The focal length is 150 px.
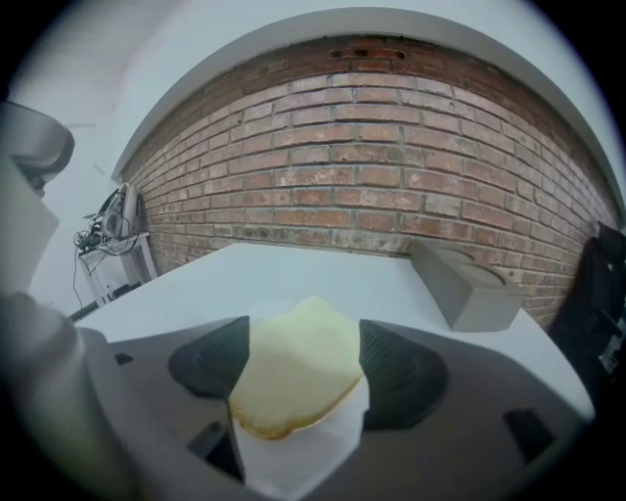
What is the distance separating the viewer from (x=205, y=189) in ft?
1.613

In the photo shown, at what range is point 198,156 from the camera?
457mm

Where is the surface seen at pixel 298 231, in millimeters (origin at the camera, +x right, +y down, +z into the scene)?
(-34, -54, 435)

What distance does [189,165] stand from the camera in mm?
483

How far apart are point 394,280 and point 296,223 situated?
29.7cm

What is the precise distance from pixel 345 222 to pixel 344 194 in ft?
0.246

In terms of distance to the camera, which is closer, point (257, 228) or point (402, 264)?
point (402, 264)

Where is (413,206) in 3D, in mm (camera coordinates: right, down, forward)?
(263, -109, 325)

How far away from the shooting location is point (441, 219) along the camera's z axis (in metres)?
0.309

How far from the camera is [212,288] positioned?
0.243m

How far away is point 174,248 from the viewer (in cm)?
68.6

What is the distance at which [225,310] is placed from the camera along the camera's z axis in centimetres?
19.4

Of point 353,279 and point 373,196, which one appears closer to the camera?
point 353,279

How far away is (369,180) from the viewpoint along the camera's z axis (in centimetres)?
33.9

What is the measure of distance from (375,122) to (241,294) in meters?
0.487

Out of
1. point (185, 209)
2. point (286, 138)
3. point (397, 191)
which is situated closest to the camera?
point (397, 191)

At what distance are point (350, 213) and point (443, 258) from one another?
0.242 metres

